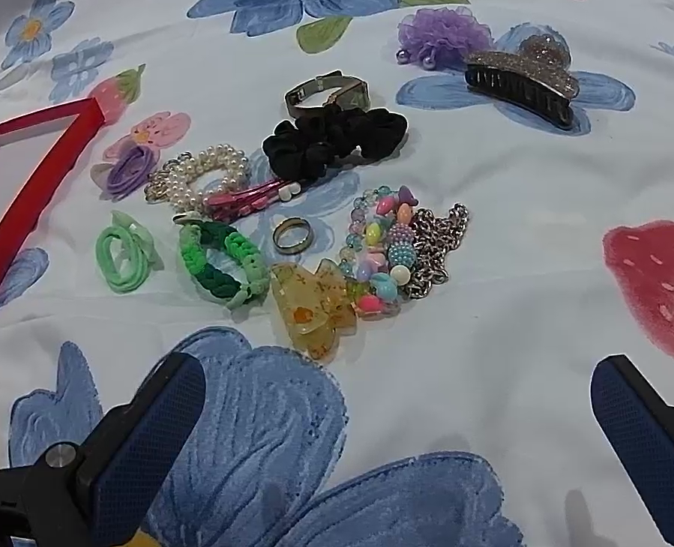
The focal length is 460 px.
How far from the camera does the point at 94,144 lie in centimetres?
38.7

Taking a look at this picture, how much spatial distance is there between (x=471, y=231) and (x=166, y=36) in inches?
17.40

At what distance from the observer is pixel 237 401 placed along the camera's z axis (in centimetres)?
19.4

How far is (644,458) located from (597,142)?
238 mm

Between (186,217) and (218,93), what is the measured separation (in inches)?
6.24

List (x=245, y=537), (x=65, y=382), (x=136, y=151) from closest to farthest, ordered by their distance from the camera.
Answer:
(x=245, y=537), (x=65, y=382), (x=136, y=151)

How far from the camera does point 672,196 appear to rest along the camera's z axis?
222mm

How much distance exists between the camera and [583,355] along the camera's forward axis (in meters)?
0.18

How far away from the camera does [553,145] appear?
0.835ft

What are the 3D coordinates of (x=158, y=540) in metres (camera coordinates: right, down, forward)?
(-0.074, 0.108, 0.154)

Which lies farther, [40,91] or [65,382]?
[40,91]

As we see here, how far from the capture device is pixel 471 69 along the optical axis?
303mm

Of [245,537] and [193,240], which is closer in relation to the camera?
[245,537]

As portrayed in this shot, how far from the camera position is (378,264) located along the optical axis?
0.765ft

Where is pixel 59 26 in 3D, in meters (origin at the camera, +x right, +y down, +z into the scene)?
(-0.420, -0.337, 0.513)

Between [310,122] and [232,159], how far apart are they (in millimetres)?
58

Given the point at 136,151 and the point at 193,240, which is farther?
the point at 136,151

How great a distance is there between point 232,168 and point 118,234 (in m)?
0.09

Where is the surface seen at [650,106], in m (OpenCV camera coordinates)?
(0.235, -0.123, 0.273)

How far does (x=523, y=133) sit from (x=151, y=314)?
0.24 metres

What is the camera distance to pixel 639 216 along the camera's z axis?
221 millimetres

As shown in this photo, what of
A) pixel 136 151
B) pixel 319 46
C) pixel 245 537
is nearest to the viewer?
pixel 245 537

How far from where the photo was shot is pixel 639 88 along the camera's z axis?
290mm
